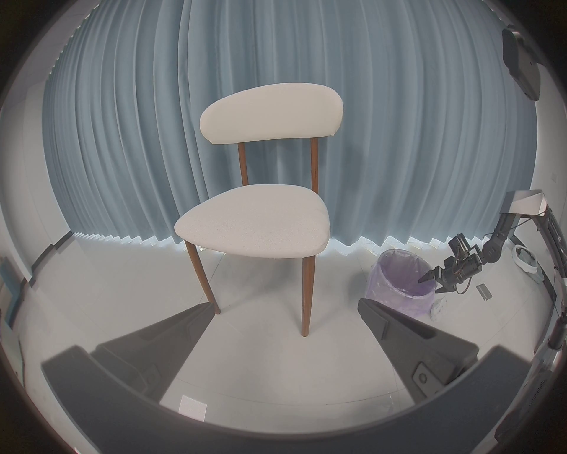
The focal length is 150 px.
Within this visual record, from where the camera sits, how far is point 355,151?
23.75 inches

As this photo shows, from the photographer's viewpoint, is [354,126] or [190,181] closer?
[354,126]

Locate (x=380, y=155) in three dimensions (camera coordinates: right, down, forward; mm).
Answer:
(466, -351, 623)

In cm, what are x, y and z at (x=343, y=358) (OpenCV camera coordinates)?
(21.0, 46.3, 41.7)

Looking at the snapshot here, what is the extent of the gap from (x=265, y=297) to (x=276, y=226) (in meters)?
0.462

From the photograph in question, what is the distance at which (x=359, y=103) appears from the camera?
18.53 inches

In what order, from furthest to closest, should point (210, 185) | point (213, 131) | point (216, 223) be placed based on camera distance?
point (210, 185) > point (213, 131) > point (216, 223)

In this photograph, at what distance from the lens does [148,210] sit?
0.817 m

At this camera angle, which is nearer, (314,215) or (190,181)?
(314,215)

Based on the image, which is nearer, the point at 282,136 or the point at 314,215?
the point at 314,215

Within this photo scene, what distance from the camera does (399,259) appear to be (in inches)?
20.60

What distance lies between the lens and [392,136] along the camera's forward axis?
0.555m

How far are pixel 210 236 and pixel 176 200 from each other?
0.637m

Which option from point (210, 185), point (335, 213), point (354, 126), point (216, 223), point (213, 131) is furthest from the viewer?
point (335, 213)

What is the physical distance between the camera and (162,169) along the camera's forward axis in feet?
2.270

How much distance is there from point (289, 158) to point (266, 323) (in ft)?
2.398

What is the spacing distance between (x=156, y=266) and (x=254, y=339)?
31.16 inches

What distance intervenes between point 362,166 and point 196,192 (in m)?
0.832

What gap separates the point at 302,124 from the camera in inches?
16.18

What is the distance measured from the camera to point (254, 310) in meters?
0.607

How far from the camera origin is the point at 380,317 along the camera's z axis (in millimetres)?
68

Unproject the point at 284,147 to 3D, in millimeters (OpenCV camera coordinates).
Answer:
(2, -362, 640)

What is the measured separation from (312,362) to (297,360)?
53mm
